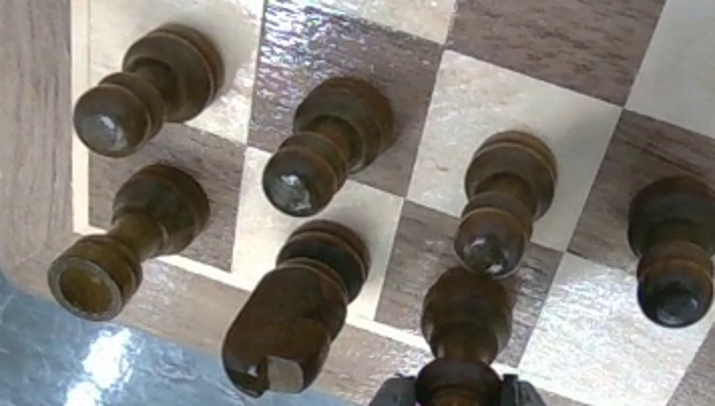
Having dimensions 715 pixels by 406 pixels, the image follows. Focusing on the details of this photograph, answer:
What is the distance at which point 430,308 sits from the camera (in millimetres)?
159

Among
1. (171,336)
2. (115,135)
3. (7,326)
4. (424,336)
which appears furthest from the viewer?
(7,326)

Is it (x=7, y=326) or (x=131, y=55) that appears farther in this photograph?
(x=7, y=326)

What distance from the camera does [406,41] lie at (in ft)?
0.473

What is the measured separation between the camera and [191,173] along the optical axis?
0.558 feet

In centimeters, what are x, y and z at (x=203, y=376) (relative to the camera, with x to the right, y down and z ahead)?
(-4.0, 4.6, 23.3)

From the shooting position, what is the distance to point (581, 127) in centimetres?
14.2

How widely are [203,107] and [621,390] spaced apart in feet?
0.313

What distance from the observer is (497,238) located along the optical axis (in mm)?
128

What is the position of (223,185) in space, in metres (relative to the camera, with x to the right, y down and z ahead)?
(-0.024, -0.003, 0.169)

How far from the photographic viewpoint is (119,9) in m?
0.157

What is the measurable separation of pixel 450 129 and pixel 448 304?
3.1cm

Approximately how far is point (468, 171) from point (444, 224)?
0.017m

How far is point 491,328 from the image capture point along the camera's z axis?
150 mm

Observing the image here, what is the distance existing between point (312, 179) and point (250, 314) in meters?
0.027

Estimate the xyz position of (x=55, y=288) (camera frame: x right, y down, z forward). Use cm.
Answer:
(-5.0, 1.5, 15.2)

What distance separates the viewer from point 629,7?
130 millimetres

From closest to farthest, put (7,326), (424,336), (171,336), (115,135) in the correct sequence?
(115,135), (424,336), (171,336), (7,326)

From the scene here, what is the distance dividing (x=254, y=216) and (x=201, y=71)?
3.2 cm

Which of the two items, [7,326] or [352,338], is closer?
[352,338]

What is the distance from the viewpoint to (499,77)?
0.142 meters

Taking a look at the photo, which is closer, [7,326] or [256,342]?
[256,342]
